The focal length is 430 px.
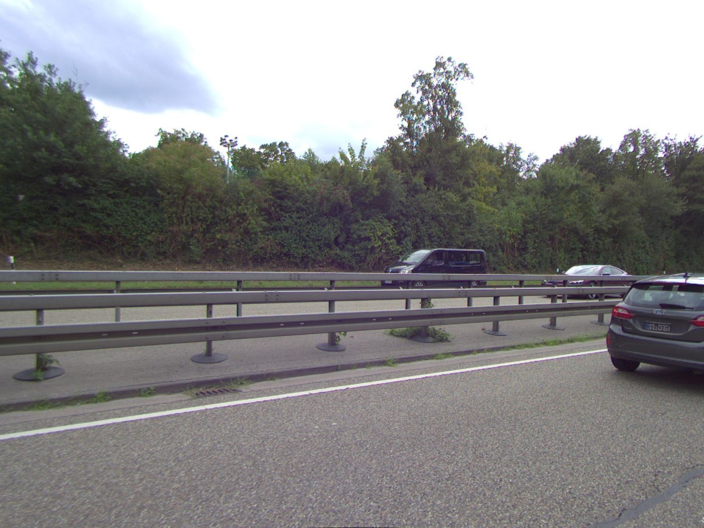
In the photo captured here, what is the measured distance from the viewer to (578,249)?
41865 mm

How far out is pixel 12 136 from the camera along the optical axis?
1728cm

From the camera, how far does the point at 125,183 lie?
69.7ft

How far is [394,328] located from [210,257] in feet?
55.9

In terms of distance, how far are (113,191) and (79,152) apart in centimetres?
237

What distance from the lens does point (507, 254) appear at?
115ft

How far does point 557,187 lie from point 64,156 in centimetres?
3529

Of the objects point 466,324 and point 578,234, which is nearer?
point 466,324

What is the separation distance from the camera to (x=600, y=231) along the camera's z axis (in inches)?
1614

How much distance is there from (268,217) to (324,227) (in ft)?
10.9

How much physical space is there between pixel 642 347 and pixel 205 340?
216 inches

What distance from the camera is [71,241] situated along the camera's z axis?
823 inches

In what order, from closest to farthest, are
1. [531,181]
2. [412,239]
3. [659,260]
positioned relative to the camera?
[412,239] → [531,181] → [659,260]

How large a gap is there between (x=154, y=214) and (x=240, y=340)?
16.9 m

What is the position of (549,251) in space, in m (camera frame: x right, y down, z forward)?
(17.62, -1.07, 38.43)

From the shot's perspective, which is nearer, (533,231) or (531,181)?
(533,231)

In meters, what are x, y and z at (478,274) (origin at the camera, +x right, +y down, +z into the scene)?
(3.31, 0.26, 11.31)

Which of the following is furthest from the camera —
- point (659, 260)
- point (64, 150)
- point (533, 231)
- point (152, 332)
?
point (659, 260)

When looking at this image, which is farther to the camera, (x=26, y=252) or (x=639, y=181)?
(x=639, y=181)

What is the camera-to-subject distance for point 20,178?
19252 millimetres

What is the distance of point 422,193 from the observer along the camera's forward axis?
98.7 feet

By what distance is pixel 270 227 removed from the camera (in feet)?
83.0

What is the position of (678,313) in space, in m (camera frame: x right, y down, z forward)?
(3.52, 0.52, 4.61)
